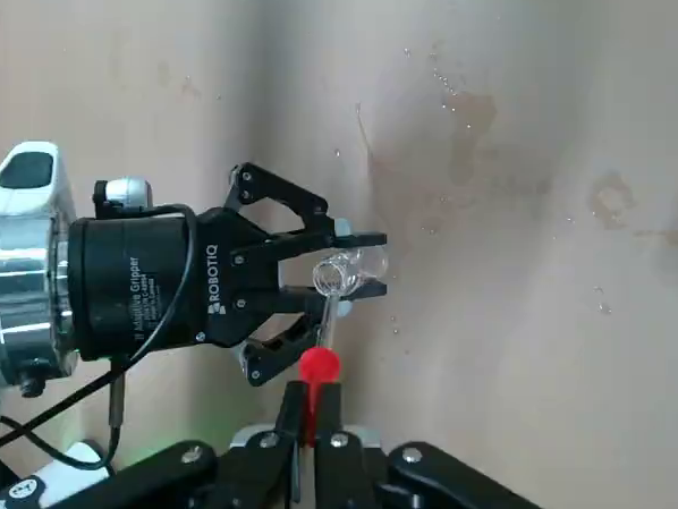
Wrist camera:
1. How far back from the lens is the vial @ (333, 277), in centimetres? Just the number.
26.3
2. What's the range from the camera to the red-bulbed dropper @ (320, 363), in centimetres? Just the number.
16.8
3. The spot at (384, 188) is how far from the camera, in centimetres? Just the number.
43.1
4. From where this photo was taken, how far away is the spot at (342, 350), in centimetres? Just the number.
49.1
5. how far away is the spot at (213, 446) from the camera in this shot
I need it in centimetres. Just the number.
64.1
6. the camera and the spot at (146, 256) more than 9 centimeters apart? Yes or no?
yes
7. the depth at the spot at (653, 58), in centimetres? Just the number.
30.7
